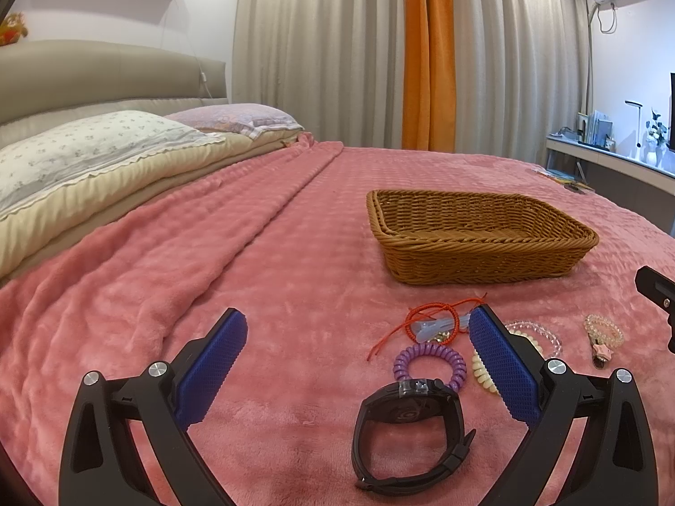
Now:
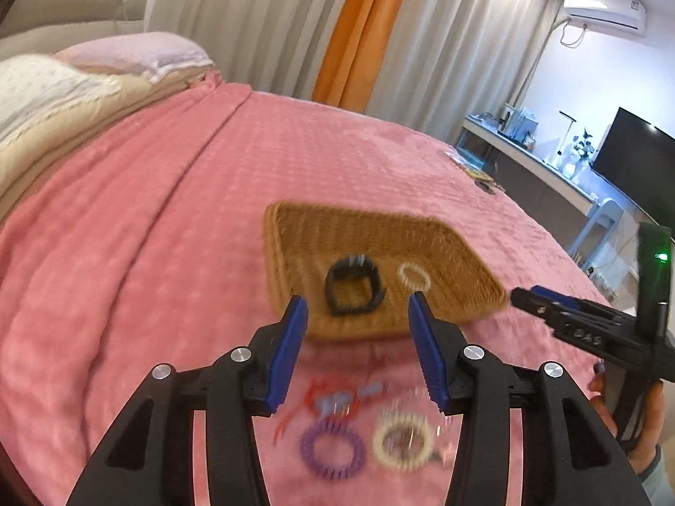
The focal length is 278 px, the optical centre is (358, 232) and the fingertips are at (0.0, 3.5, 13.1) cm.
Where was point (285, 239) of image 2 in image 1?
[388, 219]
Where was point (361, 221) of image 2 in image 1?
[453, 200]
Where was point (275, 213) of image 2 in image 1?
[375, 196]
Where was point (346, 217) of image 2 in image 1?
[439, 197]
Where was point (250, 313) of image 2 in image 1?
[357, 269]
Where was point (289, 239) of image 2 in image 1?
[392, 219]
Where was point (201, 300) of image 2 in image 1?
[312, 262]
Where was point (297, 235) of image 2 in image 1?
[398, 215]
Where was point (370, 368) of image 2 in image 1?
[471, 304]
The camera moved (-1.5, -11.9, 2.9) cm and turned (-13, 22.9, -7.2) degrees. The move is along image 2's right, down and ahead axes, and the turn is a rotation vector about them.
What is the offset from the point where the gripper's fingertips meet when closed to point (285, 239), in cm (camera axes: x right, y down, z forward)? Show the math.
Same point in image 1: (388, 219)
Lens distortion: small
Without the rotation = (388, 219) rotated by (13, -22.9, 7.2) degrees = (279, 148)
Shift in y = 148 - 239 = -91 px
Pixels from centre = 148 - 232 = -84 px
Depth = (focal length * move down - pixels from centre * move ahead) / shift = (278 * (-11.9) - (-84) * 2.9) / (-91) = (-3308.2 - (-243.6)) / (-91) = -3064.6 / (-91) = 33.7 cm
Right of the camera: about -9.1 cm
Down from the camera: about 0.9 cm
From the fingertips = (right, down, depth) - fingertips = (-9.1, 0.9, 33.7) - (0.0, 3.5, 13.1) = (-9.1, -2.6, 20.6) cm
Between the fingers? no
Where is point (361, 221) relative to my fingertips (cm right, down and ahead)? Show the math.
Same point in image 1: (453, 200)
Lens distortion: small
Without the rotation = (453, 200) rotated by (13, -22.9, 7.2) degrees = (347, 142)
Shift in y = 142 - 221 = -79 px
Pixels from centre = 142 - 232 = -90 px
Depth = (focal length * move down - pixels from centre * move ahead) / shift = (278 * (-11.9) - (-90) * 2.9) / (-79) = (-3308.2 - (-261)) / (-79) = -3047.2 / (-79) = 38.6 cm
Right of the camera = (x - centre x) * depth / focal length = (361 - 358) * 38.6 / 278 = 0.4 cm
Down from the camera = (y - centre y) * depth / focal length = (221 - 232) * 38.6 / 278 = -1.5 cm
From the fingertips = (right, down, depth) - fingertips = (0.4, -1.5, 38.6) - (0.0, 3.5, 13.1) = (0.4, -5.0, 25.5) cm
Between the fingers? no
